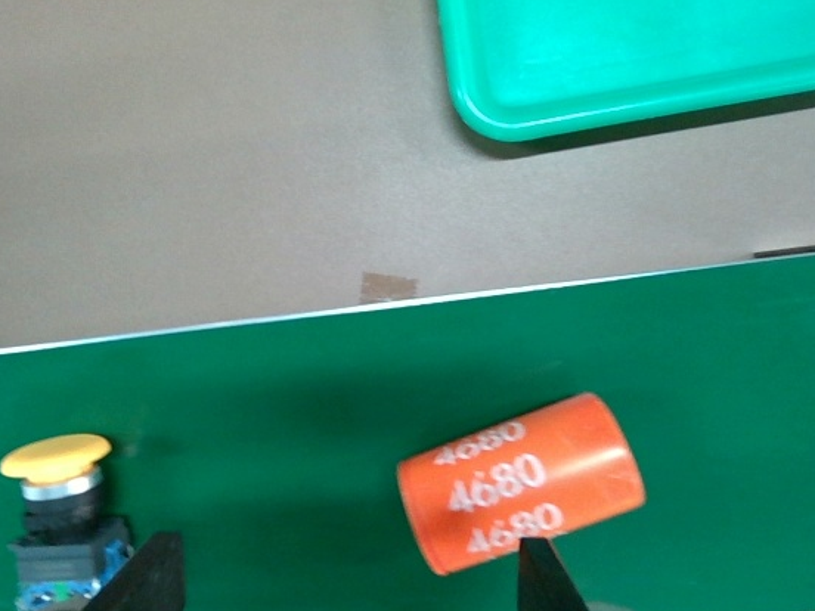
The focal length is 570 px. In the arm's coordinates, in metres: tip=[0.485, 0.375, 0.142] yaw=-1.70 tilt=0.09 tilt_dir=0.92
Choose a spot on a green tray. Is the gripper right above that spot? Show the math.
Green tray: pixel (569, 59)
Where the gripper would land: (380, 469)
Error right in the picture ≈ 0.092 m
Error up in the picture ≈ 0.191 m
Picture right, in the arm's axes = (cos(yaw), sin(yaw)) = (cos(-1.70), sin(-1.70)) = (-0.129, -0.992)
Picture up, in the arm's axes = (-sin(yaw), cos(yaw)) = (0.992, -0.129)
Move = error right × picture right + error up × picture up = 0.092 × (-0.129, -0.992) + 0.191 × (0.992, -0.129) = (0.178, -0.116) m
Goal = tip + move = (0.485, 0.375) + (0.178, -0.116) = (0.663, 0.259) m
Length of the move = √(0.178² + (-0.116)²) = 0.212 m
Lined up (within 0.02 m)? 0.212 ≥ 0.02, so no
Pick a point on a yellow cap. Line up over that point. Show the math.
Yellow cap: pixel (56, 459)
Where the gripper would land: (380, 469)
Error right in the picture ≈ -0.132 m
Error up in the picture ≈ 0.008 m
Picture right, in the arm's axes = (cos(yaw), sin(yaw)) = (cos(-1.70), sin(-1.70)) = (-0.129, -0.992)
Picture up, in the arm's axes = (-sin(yaw), cos(yaw)) = (0.992, -0.129)
Move = error right × picture right + error up × picture up = -0.132 × (-0.129, -0.992) + 0.008 × (0.992, -0.129) = (0.025, 0.130) m
Goal = tip + move = (0.485, 0.375) + (0.025, 0.130) = (0.510, 0.505) m
Length of the move = √(0.025² + 0.130²) = 0.132 m
Already lined up (within 0.02 m)? 0.132 ≥ 0.02, so no
